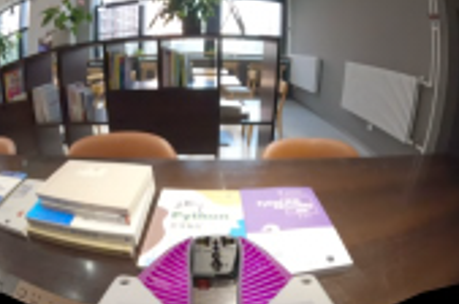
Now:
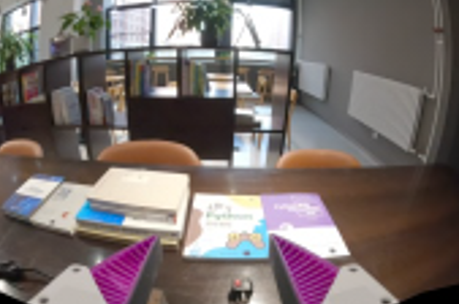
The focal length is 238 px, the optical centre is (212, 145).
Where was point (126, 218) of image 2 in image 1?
[75, 218]
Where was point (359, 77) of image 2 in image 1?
[352, 68]
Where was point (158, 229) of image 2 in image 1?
[109, 231]
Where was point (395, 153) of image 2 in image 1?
[391, 145]
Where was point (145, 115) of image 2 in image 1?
[124, 108]
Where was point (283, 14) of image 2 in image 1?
[273, 8]
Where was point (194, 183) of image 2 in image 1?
[160, 176]
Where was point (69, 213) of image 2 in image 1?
[23, 211]
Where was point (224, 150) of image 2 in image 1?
[209, 144]
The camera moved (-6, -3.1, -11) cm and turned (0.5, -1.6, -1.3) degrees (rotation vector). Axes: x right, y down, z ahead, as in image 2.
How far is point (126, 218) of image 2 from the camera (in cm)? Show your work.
Same point in image 1: (75, 218)
Lens distortion: too large to triangulate
Estimated depth ≈ 51.6 cm
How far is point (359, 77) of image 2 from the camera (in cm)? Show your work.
Same point in image 1: (352, 68)
Lens distortion: too large to triangulate
Estimated depth ≈ 292.4 cm
